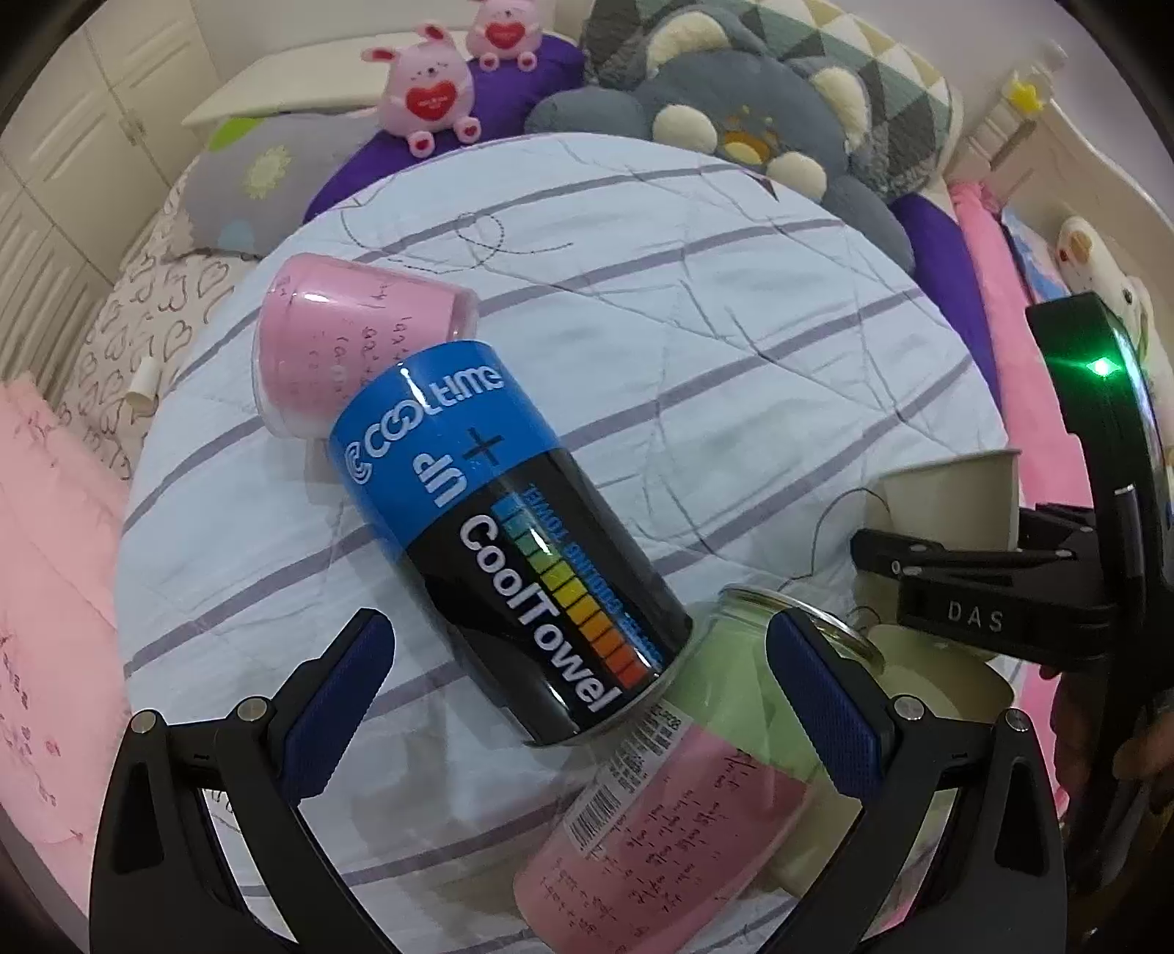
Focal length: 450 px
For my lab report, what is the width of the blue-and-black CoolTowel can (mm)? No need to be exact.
About 52 millimeters
